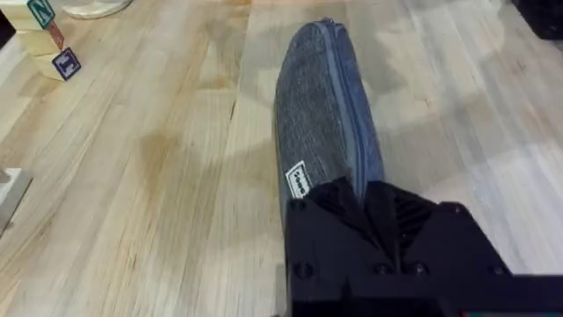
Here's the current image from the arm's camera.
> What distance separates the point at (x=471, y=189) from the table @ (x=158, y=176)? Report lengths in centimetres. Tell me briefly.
distance from the point at (x=471, y=189) to the table @ (x=158, y=176) is roughly 28.2 centimetres
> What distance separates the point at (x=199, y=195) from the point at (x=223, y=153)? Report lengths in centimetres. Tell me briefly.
distance from the point at (x=199, y=195) to the point at (x=223, y=153) is roughly 5.0 centimetres
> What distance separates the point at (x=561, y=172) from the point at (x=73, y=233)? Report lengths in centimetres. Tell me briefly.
distance from the point at (x=561, y=172) to the point at (x=73, y=233) is roughly 43.3 centimetres
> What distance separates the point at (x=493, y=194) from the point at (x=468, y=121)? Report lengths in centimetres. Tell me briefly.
distance from the point at (x=493, y=194) to the point at (x=468, y=121) is roughly 8.6 centimetres
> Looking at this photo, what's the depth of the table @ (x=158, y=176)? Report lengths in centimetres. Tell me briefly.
Seen from the camera, the table @ (x=158, y=176) lies at a depth of 29.6 centimetres.
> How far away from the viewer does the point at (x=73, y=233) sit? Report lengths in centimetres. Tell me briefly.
From where the picture was taken, the point at (x=73, y=233) is about 26.4 centimetres away.
